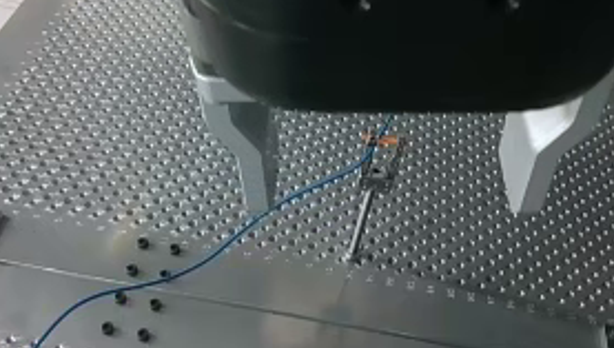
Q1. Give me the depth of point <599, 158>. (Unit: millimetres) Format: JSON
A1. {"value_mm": 799}

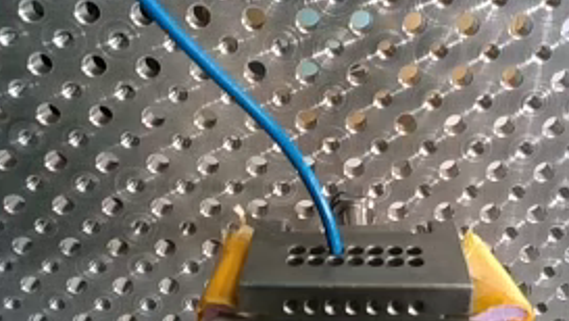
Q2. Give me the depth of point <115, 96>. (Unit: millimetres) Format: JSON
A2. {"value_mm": 252}

